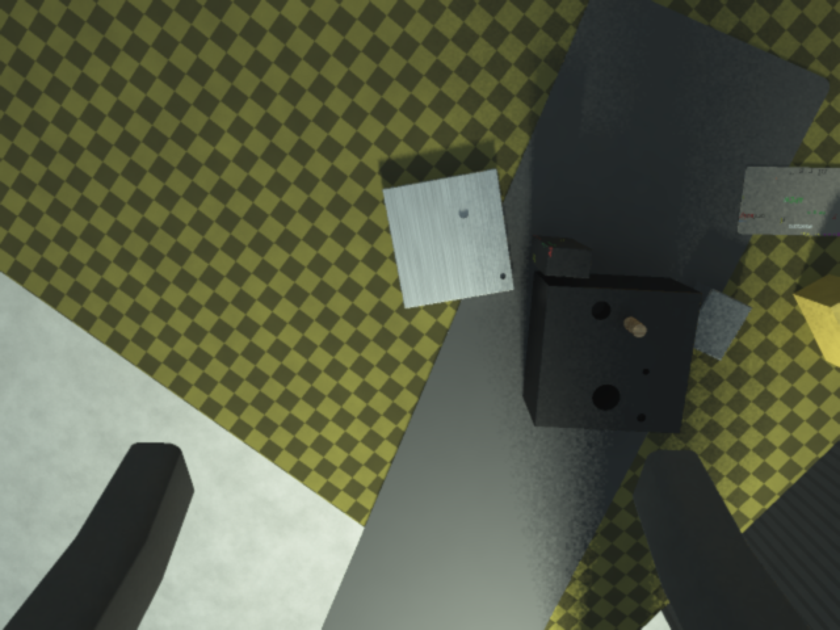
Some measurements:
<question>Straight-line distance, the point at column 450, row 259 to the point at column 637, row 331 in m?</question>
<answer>0.156</answer>
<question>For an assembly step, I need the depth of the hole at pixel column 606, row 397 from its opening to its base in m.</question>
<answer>0.034</answer>
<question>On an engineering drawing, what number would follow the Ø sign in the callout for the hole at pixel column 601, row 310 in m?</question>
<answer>0.015</answer>
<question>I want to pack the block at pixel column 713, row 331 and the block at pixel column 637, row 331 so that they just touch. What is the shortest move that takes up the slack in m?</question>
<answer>0.005</answer>
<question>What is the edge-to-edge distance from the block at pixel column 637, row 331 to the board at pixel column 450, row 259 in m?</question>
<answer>0.017</answer>
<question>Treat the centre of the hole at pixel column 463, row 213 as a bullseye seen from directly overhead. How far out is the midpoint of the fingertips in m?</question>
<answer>0.036</answer>
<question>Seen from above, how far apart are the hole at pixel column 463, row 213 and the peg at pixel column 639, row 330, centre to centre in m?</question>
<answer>0.145</answer>
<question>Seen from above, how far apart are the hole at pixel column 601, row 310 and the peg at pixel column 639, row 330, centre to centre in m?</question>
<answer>0.024</answer>
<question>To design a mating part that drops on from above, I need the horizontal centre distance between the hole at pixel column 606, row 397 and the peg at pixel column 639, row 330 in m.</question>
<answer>0.061</answer>
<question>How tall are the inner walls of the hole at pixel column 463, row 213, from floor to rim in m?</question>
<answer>0.003</answer>
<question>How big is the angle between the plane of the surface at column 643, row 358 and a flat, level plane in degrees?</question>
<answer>0</answer>
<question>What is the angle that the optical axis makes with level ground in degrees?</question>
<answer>76</answer>
